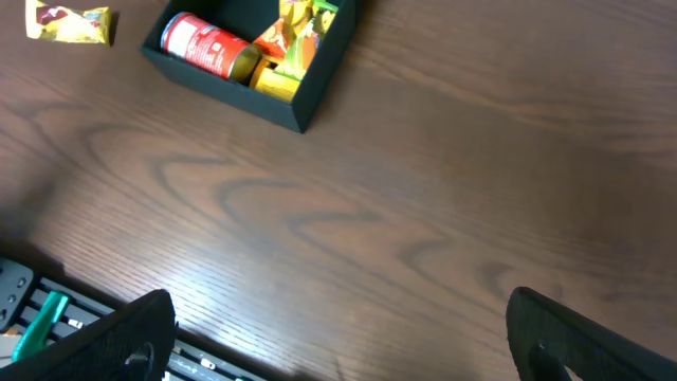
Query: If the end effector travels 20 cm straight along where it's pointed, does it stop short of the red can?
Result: yes
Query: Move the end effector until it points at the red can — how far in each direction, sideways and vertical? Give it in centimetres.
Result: left by 16.6 cm, up by 6.3 cm
